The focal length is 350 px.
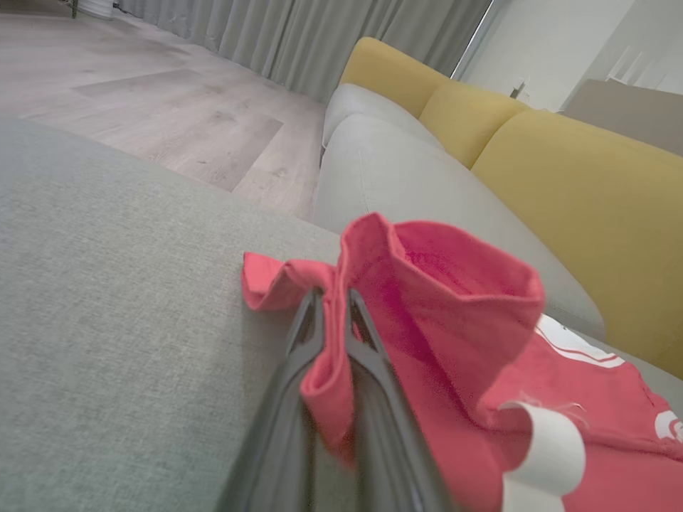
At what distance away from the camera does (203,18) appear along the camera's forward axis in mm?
3004

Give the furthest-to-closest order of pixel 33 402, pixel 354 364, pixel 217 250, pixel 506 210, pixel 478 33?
1. pixel 478 33
2. pixel 506 210
3. pixel 217 250
4. pixel 33 402
5. pixel 354 364

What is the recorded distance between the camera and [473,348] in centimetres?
13.8

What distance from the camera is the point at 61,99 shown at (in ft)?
3.798

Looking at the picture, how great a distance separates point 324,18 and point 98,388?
3.578 meters

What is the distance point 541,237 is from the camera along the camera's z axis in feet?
3.294

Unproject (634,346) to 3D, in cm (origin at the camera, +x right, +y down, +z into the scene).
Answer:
(56.5, 17.5, 66.4)

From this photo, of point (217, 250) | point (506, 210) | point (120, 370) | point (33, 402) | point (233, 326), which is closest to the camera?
point (33, 402)

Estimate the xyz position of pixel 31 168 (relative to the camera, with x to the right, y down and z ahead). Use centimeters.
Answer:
(-22.5, -6.4, 24.1)

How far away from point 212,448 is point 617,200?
1005 mm

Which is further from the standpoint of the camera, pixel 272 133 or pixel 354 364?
pixel 272 133

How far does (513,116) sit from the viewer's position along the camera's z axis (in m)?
1.492

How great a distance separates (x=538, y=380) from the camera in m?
0.283

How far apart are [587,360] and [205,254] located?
0.374 m

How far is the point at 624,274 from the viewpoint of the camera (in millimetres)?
734

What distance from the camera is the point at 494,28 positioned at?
9.066ft

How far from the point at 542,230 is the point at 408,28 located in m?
2.816

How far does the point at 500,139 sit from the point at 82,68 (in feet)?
5.883

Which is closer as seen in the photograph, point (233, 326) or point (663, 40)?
point (233, 326)

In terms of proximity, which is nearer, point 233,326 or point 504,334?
point 504,334

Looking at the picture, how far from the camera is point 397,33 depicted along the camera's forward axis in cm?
310.6

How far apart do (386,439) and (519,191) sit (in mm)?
1289

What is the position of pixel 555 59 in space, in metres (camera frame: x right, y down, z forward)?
(1.099, -1.013, 1.827)
